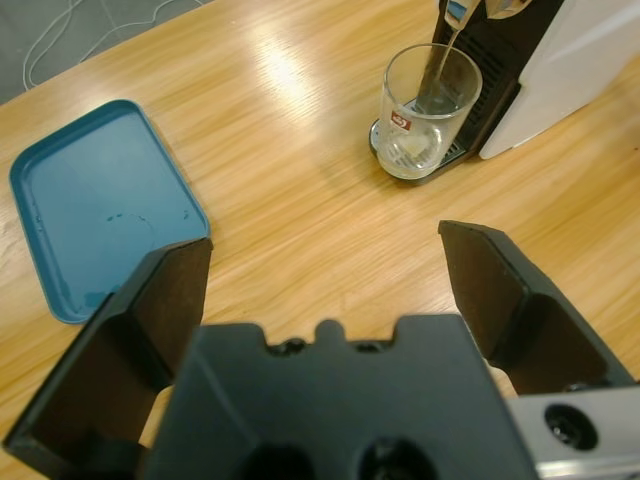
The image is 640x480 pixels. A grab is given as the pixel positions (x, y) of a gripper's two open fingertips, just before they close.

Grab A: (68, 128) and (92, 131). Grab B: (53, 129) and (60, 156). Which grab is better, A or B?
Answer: B

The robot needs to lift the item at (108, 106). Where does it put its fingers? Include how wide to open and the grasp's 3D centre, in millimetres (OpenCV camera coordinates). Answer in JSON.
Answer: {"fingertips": [[23, 249], [46, 234]], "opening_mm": 28, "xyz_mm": [-312, -19, 311]}

